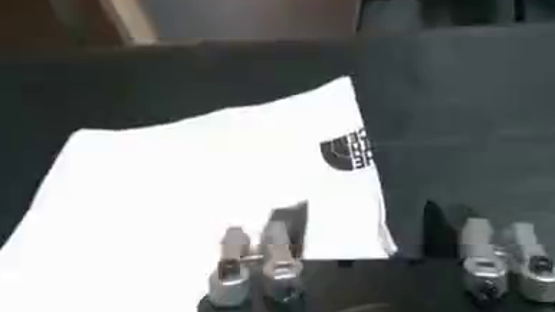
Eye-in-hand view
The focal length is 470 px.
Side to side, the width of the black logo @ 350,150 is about 0.025 metres.
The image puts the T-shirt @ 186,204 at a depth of 0.245 metres.
